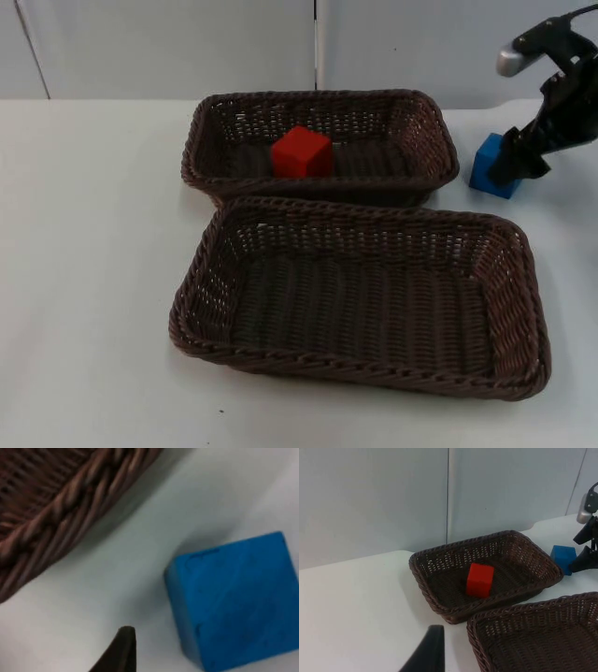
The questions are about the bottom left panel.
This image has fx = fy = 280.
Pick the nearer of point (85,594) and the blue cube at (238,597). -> blue cube at (238,597)
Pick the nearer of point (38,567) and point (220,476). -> point (38,567)
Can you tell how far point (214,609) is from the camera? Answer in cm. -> 11.7
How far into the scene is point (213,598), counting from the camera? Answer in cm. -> 11.8
